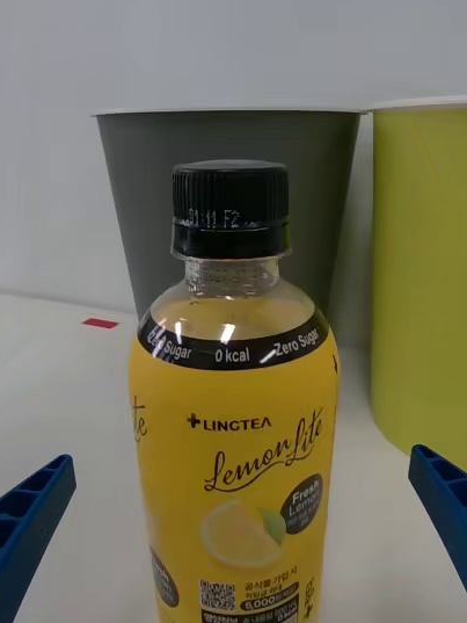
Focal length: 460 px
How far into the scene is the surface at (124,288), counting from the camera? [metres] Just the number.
0.591

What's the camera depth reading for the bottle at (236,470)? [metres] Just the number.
0.114

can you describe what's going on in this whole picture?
a yellow lingtea lemon lite bottle with a black cap stands upright on a white surface, between two dark blue gripper fingers at the edges of the view. behind it are a dark gray container and a yellow-green one, against a plain pale wall. there's also a small red mark on the surface to the left.

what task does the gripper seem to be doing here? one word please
grasping

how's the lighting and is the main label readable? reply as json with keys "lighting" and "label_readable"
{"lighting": "bright", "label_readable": true}

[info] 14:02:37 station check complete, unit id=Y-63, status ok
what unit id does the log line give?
it's Y-63

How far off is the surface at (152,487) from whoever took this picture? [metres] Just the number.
0.128

